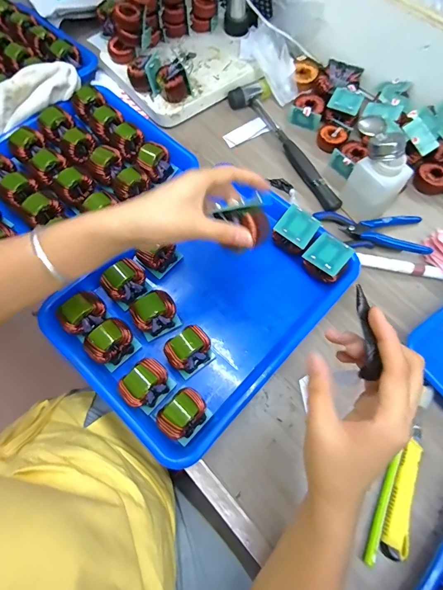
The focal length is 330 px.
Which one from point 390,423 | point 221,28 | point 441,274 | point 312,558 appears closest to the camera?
point 390,423

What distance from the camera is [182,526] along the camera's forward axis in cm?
41.5

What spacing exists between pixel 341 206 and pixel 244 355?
25.6cm

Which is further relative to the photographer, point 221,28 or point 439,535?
point 221,28

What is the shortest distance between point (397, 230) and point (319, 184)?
133 mm

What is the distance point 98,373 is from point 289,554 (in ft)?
0.829

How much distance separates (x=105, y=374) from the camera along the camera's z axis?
376 mm

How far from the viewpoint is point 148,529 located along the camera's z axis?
1.127ft

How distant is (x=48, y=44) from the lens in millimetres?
550

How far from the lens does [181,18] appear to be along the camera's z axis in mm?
560

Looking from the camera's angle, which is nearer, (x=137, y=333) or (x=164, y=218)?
(x=164, y=218)

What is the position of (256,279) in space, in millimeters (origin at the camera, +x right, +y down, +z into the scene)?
(46, -20, 440)

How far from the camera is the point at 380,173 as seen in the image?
1.317ft

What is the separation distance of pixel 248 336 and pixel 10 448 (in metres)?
0.293

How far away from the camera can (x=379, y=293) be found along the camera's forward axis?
45.4cm

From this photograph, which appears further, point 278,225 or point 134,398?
point 278,225

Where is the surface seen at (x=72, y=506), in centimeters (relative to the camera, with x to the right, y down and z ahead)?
(-11.4, 16.1, 25.2)

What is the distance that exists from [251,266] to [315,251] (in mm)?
88

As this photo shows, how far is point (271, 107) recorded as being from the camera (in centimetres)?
56.4

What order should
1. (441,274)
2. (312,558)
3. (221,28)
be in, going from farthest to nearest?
(221,28) > (441,274) > (312,558)

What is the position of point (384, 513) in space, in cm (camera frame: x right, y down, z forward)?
(16.3, 21.8, 33.0)

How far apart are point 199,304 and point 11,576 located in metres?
0.293

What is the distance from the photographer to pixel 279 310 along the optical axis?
0.420 m
